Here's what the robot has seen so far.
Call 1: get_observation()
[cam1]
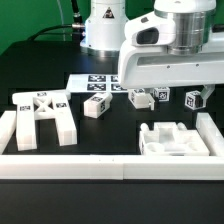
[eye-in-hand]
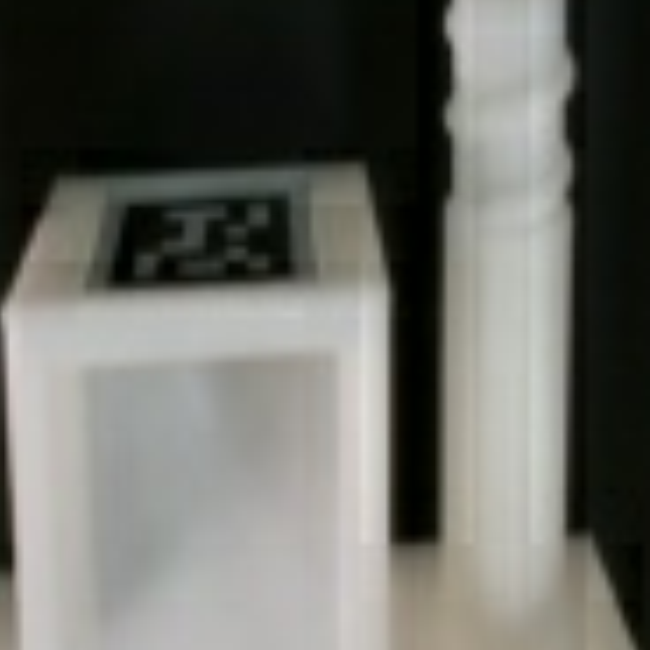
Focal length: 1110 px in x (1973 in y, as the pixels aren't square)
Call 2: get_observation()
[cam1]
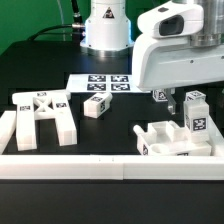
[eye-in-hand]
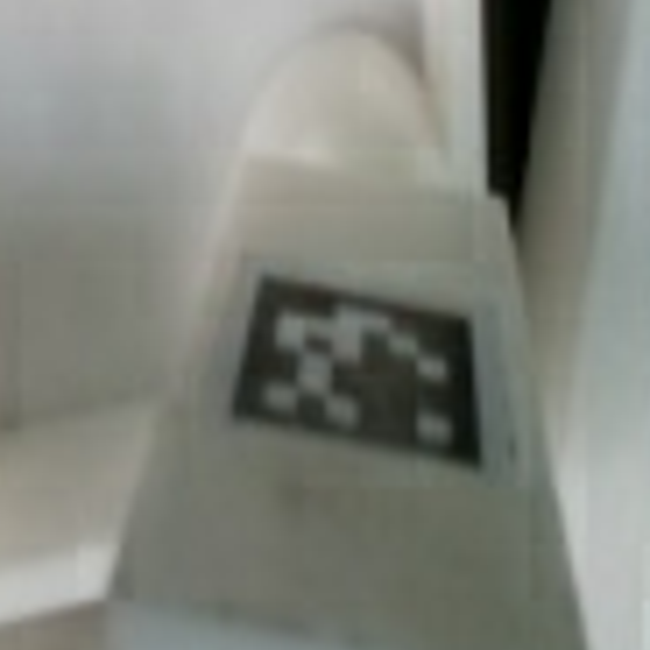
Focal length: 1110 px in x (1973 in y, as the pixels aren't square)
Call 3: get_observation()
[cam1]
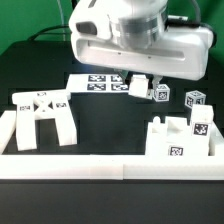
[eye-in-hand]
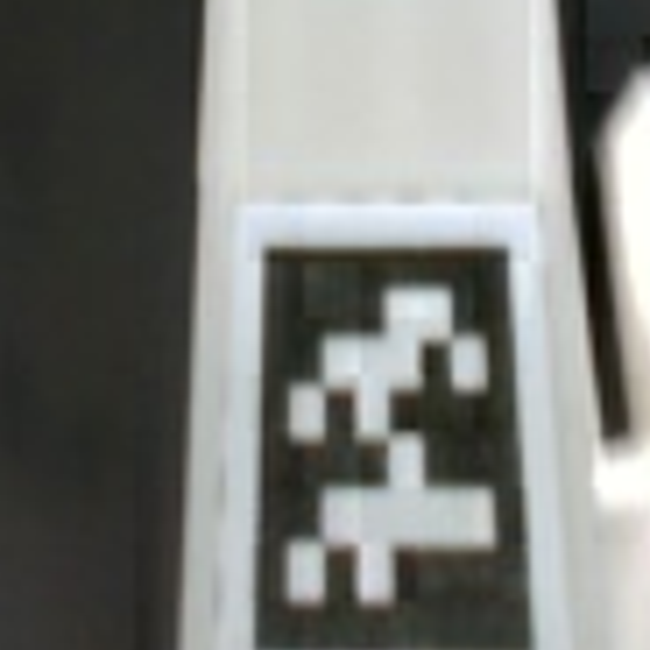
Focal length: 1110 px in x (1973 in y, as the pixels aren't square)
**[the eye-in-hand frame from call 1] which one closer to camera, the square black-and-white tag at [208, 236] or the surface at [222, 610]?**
the square black-and-white tag at [208, 236]

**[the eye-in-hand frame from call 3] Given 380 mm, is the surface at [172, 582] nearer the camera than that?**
yes

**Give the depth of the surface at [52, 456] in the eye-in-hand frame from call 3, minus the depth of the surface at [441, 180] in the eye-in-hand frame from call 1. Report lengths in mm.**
51 mm

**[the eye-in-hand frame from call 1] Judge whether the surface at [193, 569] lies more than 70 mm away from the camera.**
yes

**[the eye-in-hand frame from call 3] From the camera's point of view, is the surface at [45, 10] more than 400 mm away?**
no

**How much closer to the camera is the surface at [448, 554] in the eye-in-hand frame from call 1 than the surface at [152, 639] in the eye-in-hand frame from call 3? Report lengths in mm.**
59 mm

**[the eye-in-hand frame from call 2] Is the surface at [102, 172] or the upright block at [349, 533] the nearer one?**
the upright block at [349, 533]

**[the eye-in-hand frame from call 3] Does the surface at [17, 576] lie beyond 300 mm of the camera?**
no

